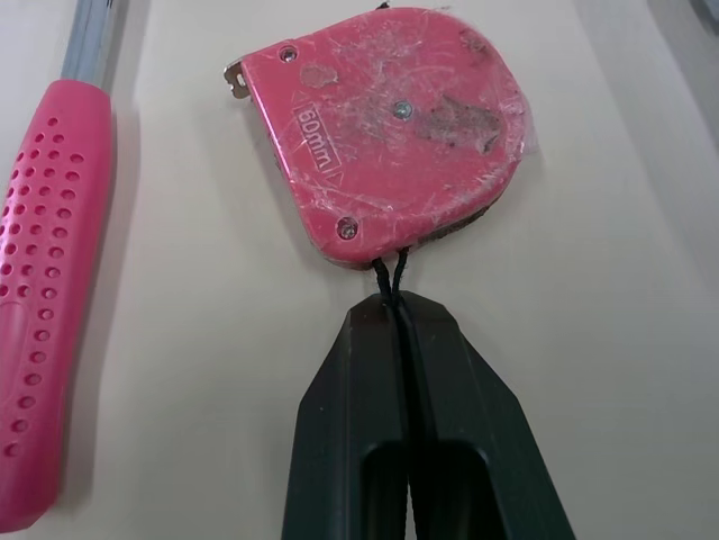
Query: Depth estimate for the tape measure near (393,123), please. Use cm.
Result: 9.7 centimeters
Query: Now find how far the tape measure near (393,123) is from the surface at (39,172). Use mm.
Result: 79 millimeters
